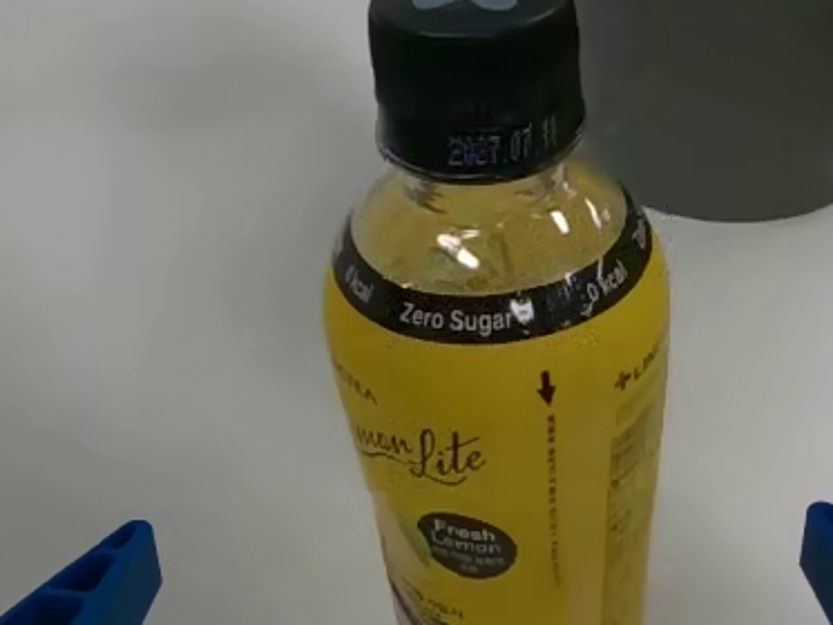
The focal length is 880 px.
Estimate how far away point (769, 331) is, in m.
0.362
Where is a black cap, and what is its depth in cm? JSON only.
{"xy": [458, 70], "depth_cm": 11.7}
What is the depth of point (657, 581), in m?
0.279
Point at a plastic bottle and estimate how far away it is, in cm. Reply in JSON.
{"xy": [499, 344], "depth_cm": 13.2}
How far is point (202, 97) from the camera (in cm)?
55.5
